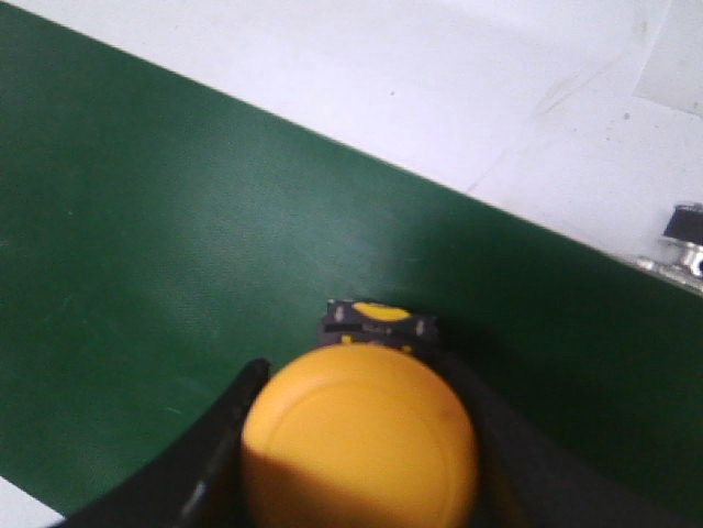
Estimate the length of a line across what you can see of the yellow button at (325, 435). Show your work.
True size ≈ 3.6 cm
Edges: (243, 435), (473, 435)
Apparent size = 473 − 243 = 230 px
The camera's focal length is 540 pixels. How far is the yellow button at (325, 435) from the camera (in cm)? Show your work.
Depth = focal length × true size / apparent size = 540 × 3.6 / 230 = 8.5 cm
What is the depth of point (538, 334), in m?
0.150
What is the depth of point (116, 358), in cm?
17.9
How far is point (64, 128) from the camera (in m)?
0.184
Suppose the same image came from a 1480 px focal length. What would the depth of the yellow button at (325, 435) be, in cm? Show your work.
Depth = focal length × true size / apparent size = 1480 × 3.6 / 230 = 23.2 cm
